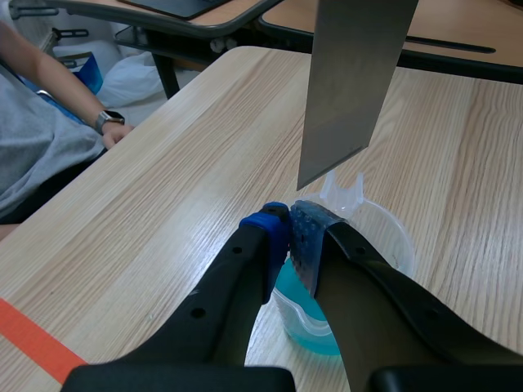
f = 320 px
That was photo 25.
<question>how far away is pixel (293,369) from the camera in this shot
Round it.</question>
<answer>Around 9 inches.</answer>
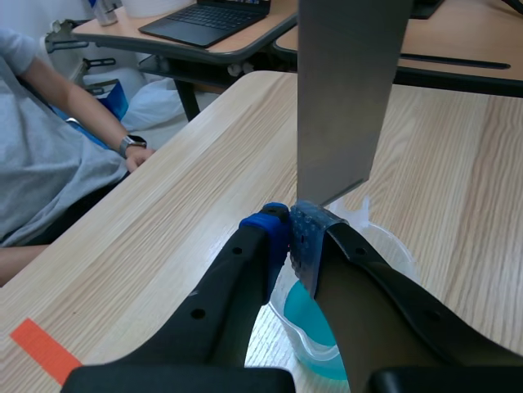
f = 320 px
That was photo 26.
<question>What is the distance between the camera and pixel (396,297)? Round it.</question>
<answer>About 3 inches.</answer>
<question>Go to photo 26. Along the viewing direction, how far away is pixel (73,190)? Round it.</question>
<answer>23 inches or so.</answer>
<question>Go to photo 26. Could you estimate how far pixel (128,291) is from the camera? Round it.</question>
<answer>Looks like 12 inches.</answer>
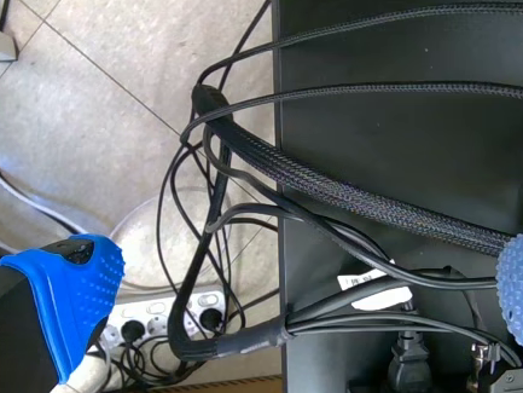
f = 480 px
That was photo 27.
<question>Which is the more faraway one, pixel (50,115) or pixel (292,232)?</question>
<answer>Pixel (50,115) is further away.</answer>
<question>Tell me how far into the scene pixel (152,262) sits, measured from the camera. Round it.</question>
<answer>Its depth is about 31 inches.</answer>
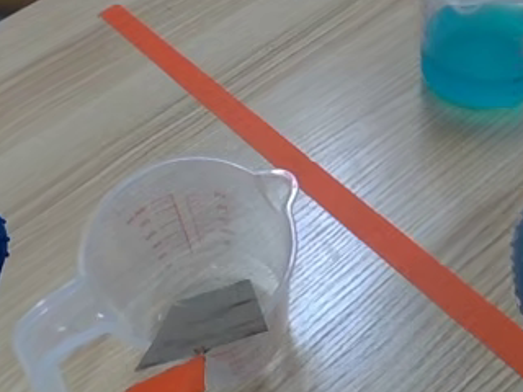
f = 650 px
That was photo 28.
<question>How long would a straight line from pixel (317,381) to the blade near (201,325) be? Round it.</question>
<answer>I'd say 3 inches.</answer>
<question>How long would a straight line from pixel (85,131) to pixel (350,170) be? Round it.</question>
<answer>Around 7 inches, point to point.</answer>
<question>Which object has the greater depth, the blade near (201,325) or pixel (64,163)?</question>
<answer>Pixel (64,163) sits farther back.</answer>
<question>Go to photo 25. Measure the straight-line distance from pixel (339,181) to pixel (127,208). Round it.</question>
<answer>Approximately 9 inches.</answer>
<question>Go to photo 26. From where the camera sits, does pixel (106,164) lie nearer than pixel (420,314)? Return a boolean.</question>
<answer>false</answer>
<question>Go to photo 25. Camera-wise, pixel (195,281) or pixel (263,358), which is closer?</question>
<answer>Pixel (263,358) is closer to the camera.</answer>
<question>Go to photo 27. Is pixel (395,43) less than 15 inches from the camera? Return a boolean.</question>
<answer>true</answer>
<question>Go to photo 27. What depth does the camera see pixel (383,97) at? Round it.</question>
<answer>The camera is 11 inches from pixel (383,97).</answer>
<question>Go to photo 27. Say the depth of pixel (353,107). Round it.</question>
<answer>11 inches.</answer>
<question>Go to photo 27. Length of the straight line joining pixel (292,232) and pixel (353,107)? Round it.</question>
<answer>~3 inches</answer>
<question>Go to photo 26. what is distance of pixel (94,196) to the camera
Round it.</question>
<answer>I'd estimate 25 inches.</answer>
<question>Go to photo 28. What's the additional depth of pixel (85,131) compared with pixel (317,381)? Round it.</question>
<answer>5 inches behind.</answer>
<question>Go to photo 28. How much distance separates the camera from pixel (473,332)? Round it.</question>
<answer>13 inches, roughly.</answer>
